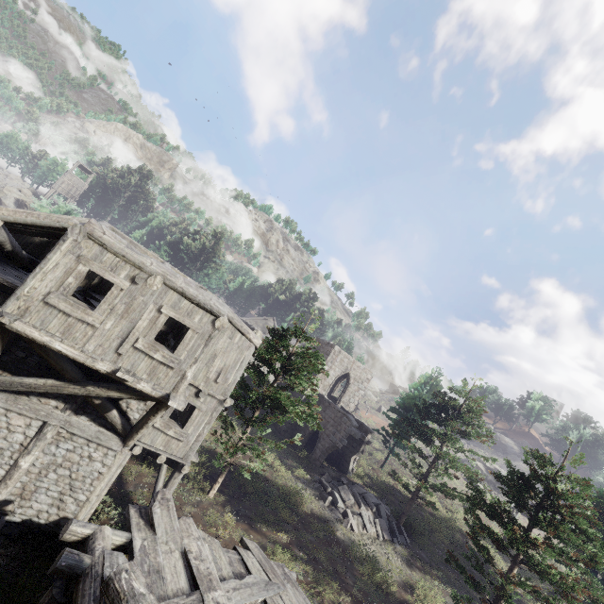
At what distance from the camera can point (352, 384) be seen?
30.1 metres

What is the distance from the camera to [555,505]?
11.9 m

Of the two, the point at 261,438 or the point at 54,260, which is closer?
the point at 54,260

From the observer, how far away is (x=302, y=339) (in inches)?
616

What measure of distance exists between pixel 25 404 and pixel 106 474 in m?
3.45

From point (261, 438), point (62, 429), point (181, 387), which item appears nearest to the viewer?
point (181, 387)

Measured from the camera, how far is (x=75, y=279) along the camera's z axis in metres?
7.89

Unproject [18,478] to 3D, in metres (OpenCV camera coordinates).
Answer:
(-8.75, 5.46, 9.32)

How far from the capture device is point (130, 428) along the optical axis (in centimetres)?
1037

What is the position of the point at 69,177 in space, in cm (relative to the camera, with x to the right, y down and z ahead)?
(-3900, -2080, 5062)

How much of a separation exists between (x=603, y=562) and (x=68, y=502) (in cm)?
1791

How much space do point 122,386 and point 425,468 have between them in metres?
39.5

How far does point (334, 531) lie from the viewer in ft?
53.8

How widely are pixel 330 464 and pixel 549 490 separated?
54.2 ft

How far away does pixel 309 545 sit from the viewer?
1441cm

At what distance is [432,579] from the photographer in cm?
1670

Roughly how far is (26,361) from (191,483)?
9.84 m

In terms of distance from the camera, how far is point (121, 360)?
27.8ft

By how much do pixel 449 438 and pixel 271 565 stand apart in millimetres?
15877

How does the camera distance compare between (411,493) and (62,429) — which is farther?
(411,493)

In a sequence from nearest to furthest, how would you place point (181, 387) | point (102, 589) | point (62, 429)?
point (102, 589) → point (181, 387) → point (62, 429)

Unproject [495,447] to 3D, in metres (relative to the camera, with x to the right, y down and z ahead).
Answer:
(46.52, 34.97, 72.44)
